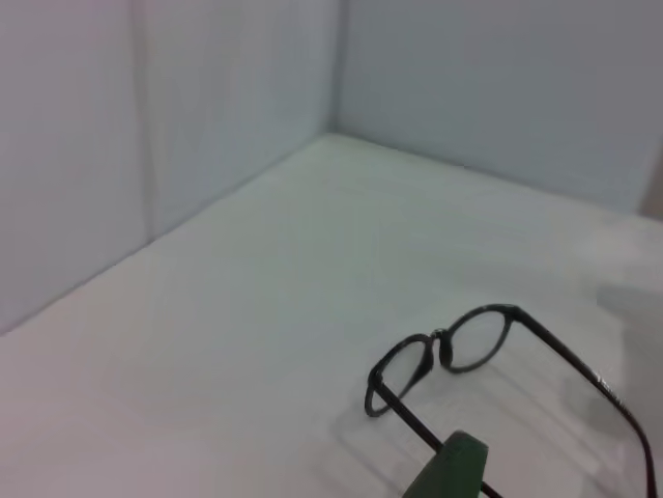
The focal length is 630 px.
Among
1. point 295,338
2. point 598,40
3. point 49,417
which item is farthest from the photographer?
point 598,40

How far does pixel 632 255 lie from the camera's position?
2.232ft

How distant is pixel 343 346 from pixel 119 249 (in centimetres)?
19.1

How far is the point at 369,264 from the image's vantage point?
0.58m

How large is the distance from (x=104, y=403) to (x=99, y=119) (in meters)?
0.18

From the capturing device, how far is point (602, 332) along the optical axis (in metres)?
0.54

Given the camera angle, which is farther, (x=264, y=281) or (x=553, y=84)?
(x=553, y=84)

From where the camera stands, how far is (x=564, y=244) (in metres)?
0.68

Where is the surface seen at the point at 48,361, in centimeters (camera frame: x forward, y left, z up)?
(40.7, 17.7, -7.0)

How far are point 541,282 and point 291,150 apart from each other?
32.3 cm

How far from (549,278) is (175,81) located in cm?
38.5

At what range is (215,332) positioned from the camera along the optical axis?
46.0 cm

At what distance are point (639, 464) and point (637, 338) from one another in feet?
0.52

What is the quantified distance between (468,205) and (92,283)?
1.410ft

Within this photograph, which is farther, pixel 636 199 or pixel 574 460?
pixel 636 199

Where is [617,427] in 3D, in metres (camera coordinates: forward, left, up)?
(0.438, -0.201, -0.121)

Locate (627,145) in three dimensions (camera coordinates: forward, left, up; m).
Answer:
(0.729, -0.346, 0.121)

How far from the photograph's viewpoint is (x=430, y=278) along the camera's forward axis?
57.4 cm

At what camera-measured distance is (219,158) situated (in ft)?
1.95

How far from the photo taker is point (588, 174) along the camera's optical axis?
75.7 cm

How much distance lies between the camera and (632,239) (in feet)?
2.36

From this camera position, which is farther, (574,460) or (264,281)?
(264,281)

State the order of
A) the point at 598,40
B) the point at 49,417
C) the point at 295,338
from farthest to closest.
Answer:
the point at 598,40
the point at 295,338
the point at 49,417
